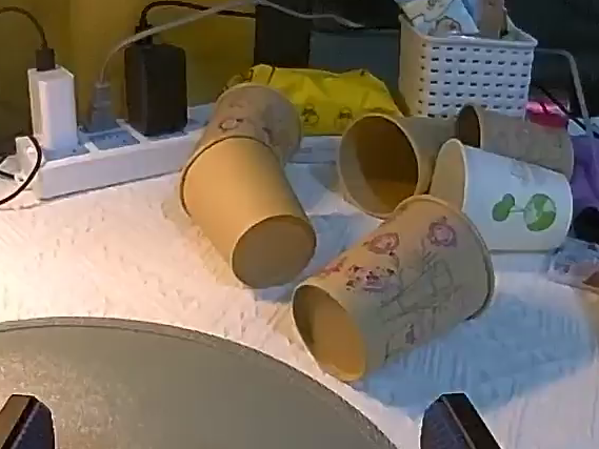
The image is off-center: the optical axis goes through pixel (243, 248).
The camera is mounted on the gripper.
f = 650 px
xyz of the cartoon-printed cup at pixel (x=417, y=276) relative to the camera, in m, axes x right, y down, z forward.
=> 0.083, 0.021, 0.293
